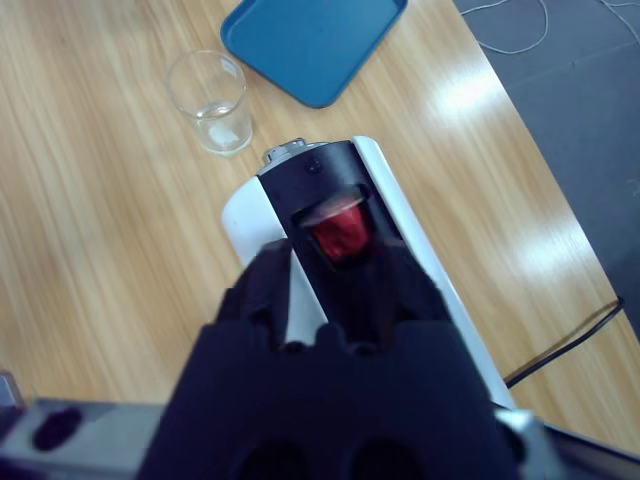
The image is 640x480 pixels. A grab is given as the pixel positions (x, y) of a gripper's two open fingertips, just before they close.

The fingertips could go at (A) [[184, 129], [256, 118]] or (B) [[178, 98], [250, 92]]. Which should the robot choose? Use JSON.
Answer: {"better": "A", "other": "misses"}

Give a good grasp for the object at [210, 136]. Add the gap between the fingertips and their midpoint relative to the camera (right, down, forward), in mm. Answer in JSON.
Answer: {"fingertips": [[190, 143], [263, 104]], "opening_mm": 87, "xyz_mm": [-103, -135, 306]}

